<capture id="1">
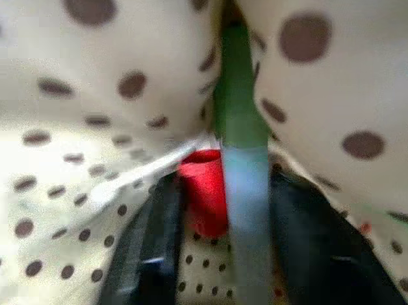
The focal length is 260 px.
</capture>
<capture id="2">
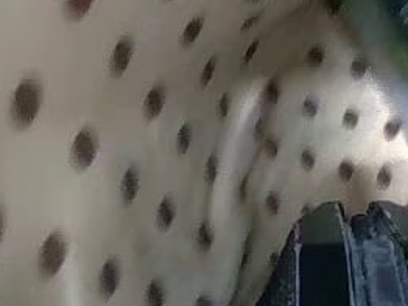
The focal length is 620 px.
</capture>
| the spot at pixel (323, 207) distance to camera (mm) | 85 |
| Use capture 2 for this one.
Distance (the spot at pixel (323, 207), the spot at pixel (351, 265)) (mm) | 14 |
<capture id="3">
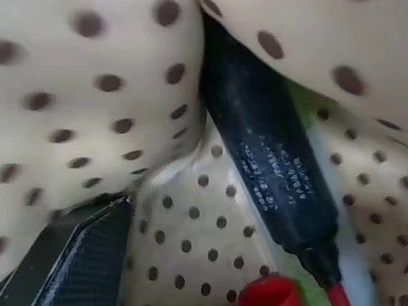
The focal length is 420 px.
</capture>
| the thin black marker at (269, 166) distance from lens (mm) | 107 |
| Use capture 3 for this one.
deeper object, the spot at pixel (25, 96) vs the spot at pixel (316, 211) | spot at pixel (316, 211) |
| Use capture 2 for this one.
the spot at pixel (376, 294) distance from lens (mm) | 67 |
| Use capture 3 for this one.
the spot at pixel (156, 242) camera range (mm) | 118 |
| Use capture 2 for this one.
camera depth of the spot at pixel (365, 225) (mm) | 81 |
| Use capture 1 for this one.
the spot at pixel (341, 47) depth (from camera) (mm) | 47 |
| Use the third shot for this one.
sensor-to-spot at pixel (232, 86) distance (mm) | 100 |
